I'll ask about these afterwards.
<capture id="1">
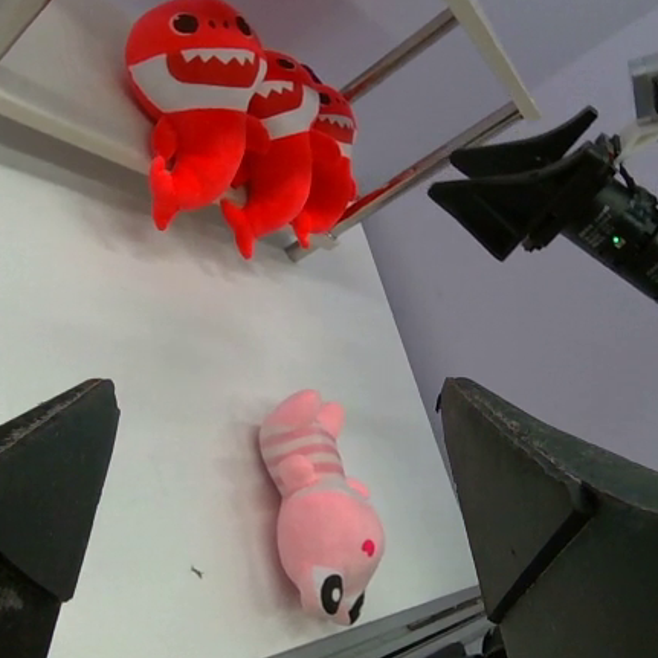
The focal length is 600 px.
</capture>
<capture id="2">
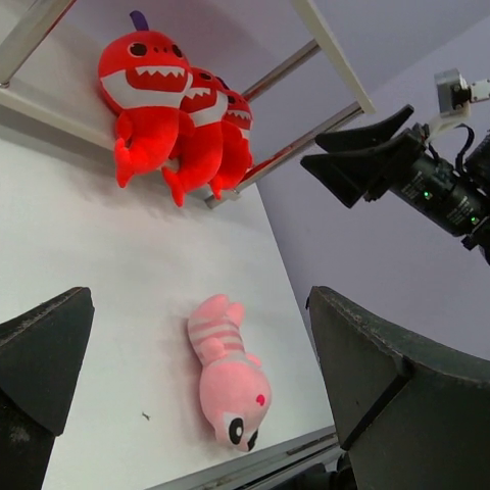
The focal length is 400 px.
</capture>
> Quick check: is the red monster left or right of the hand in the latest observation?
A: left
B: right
A: left
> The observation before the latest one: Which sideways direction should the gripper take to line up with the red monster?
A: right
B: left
B: left
